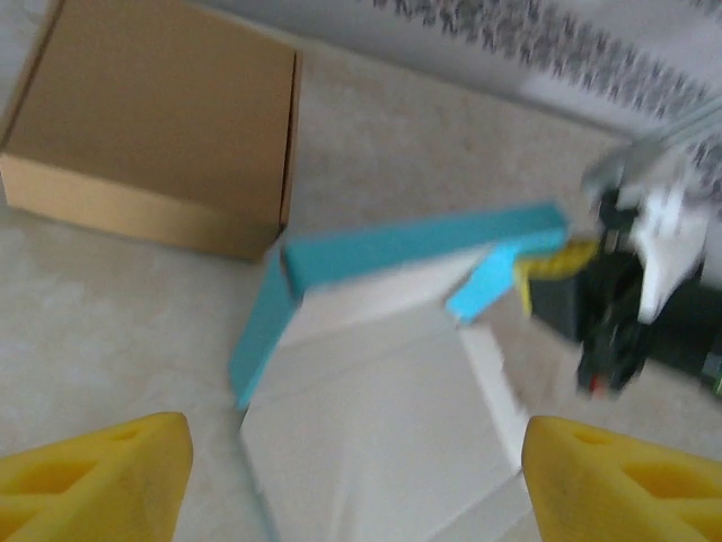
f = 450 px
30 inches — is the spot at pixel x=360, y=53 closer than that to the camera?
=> Yep.
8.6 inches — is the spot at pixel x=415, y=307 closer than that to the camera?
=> Nope.
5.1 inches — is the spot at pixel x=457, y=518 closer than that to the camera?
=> Nope.
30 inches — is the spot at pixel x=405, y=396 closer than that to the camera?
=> Yep.
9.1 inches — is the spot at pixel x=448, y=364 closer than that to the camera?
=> Nope.
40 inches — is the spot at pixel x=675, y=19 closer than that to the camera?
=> Yep.
